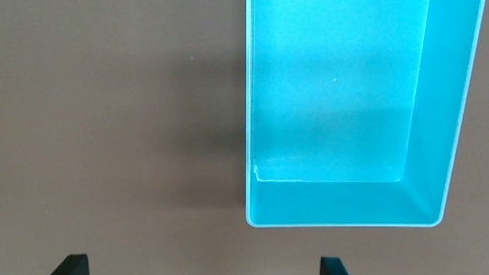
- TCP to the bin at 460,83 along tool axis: 27.0 centimeters
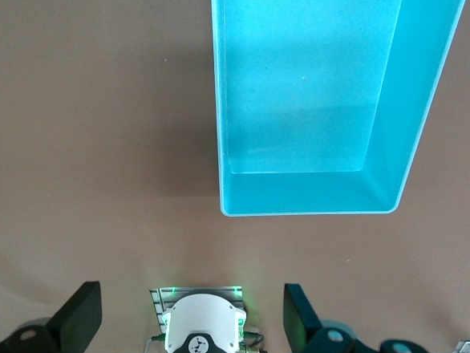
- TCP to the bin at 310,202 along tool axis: 27.6 centimeters
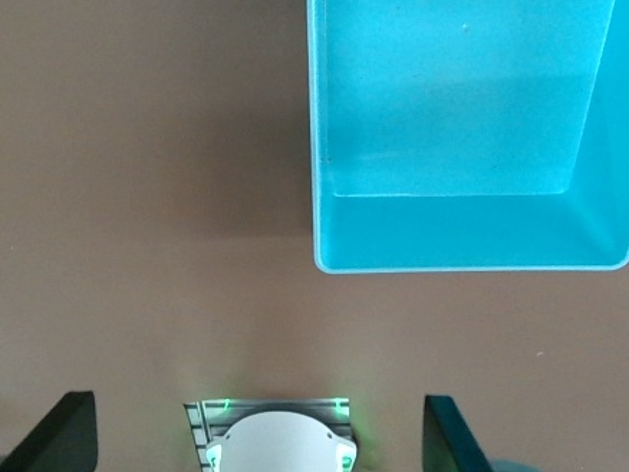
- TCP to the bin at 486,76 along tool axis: 30.0 centimeters
